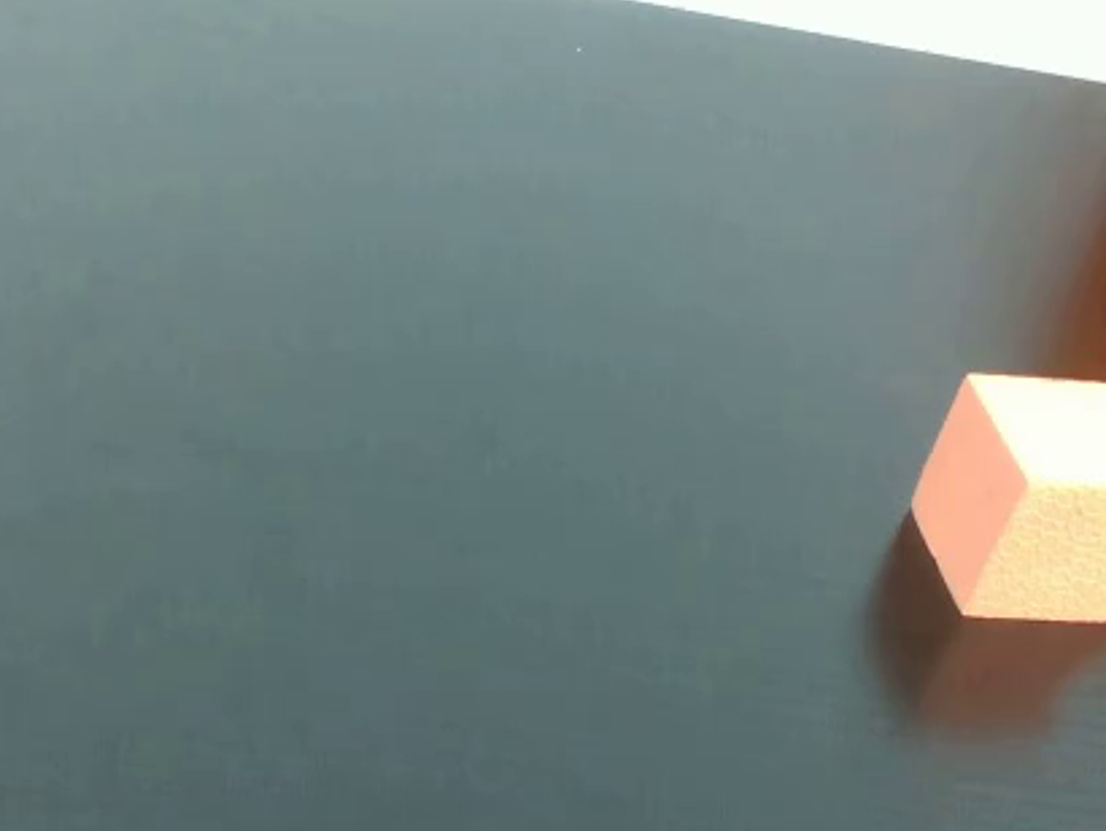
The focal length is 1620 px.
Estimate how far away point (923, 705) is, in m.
0.327
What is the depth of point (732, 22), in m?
0.586
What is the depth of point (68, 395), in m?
0.355
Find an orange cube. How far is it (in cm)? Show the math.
Position in the image: (1048, 478)
Edge pixels: (1043, 618), (1060, 382)
Size in pixels = sqrt((1060 - 1043)**2 + (618 - 382)**2) = 237 px
Real size ~ 5.1 cm
Distance from the camera = focal length * real size / size in pixels = 1620 * 5.1 / 237 = 34.9 cm
